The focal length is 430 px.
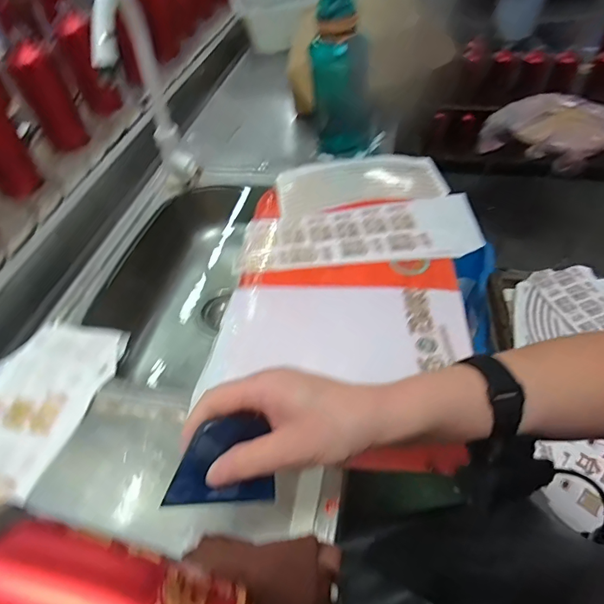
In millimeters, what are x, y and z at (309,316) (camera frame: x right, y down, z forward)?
(10, 20, 566)

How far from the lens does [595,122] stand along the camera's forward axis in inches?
51.55

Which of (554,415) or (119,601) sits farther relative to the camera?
(554,415)

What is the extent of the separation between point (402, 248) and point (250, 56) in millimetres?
820

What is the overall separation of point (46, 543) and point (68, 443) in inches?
7.60

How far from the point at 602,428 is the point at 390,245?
13.30 inches

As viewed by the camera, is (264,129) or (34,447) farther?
(264,129)

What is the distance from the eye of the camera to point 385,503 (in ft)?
1.648

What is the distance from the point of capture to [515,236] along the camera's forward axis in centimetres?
159.0

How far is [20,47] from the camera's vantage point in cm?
70.7

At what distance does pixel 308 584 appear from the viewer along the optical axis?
307 mm

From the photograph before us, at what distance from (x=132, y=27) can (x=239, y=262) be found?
1.088 feet

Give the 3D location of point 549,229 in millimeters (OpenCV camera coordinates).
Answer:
(887, -259, 1606)

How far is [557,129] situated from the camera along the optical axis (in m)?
1.281

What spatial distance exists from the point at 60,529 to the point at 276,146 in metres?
1.188

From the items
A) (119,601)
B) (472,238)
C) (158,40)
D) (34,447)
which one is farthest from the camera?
(158,40)

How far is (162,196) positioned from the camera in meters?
0.741

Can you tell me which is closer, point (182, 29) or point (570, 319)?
point (570, 319)

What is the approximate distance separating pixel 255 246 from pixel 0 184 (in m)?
0.436

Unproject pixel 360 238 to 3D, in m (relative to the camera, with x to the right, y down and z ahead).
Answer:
(0.081, -0.086, 0.607)

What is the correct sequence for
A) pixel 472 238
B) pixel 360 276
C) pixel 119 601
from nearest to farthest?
pixel 119 601
pixel 360 276
pixel 472 238

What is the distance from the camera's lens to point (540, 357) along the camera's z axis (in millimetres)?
329

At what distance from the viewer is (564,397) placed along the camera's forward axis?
1.022 feet
